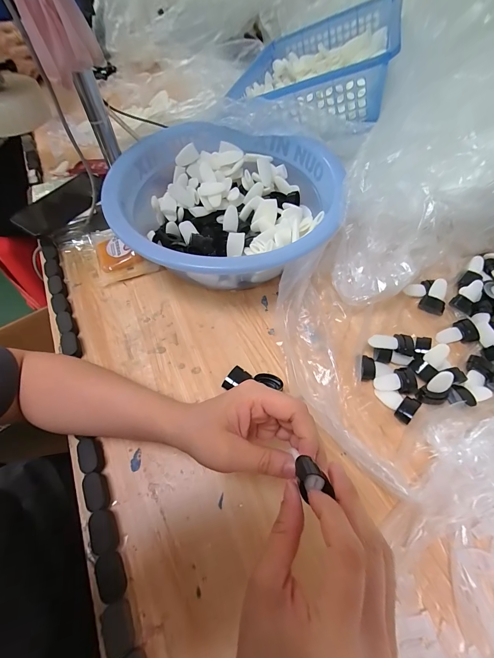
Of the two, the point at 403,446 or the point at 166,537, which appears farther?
the point at 403,446

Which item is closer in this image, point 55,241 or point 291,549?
point 291,549

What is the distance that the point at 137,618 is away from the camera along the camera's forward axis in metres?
0.259

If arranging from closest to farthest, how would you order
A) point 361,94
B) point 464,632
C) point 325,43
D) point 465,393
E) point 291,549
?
1. point 291,549
2. point 464,632
3. point 465,393
4. point 361,94
5. point 325,43

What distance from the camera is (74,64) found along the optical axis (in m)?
0.346

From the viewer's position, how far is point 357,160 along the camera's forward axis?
370 mm

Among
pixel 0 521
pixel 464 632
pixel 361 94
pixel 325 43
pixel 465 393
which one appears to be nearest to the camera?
pixel 464 632

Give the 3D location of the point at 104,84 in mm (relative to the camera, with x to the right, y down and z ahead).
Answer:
(-412, -710, 842)

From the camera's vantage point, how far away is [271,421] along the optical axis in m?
0.230

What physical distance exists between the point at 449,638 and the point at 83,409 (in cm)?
37.9

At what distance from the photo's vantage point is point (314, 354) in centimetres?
37.6

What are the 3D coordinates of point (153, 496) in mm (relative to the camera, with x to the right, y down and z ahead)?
(-99, 178, 309)

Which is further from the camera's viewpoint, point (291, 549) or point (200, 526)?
point (200, 526)

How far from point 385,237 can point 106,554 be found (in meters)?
0.480

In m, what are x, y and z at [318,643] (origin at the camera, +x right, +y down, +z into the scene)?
(0.030, 0.133, 0.123)

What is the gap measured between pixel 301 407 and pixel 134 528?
228 millimetres

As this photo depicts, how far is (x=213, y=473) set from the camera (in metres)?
0.318

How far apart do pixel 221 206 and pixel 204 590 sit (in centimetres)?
51.4

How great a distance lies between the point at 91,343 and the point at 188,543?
279mm

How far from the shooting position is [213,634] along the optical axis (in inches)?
9.88

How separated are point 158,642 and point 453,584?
10.49 inches

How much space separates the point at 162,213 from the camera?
19.11 inches

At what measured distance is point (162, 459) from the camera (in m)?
0.327
